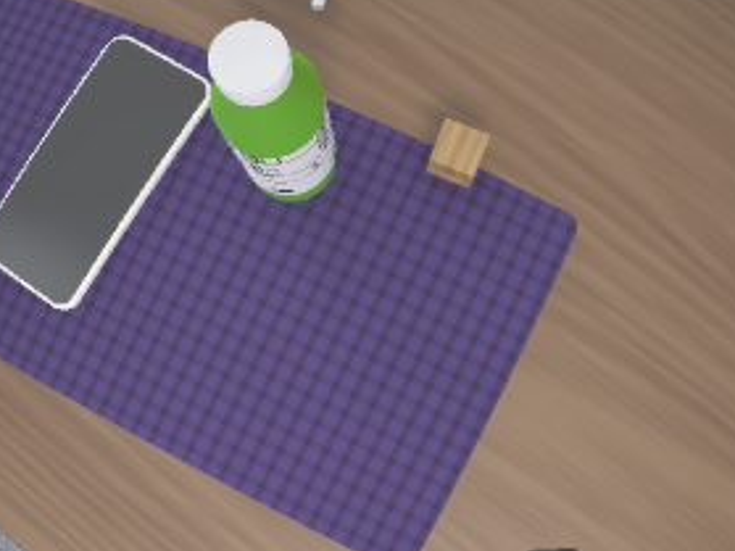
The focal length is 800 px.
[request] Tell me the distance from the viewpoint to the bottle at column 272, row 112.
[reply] 30.5 cm, roughly.
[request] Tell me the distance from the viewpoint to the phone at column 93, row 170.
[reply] 41.7 cm, roughly.
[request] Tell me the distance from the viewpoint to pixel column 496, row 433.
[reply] 40.4 cm, roughly.
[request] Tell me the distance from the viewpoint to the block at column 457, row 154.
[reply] 39.7 cm, roughly.
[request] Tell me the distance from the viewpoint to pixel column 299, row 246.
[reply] 41.7 cm, roughly.
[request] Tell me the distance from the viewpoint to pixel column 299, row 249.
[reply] 41.7 cm, roughly.
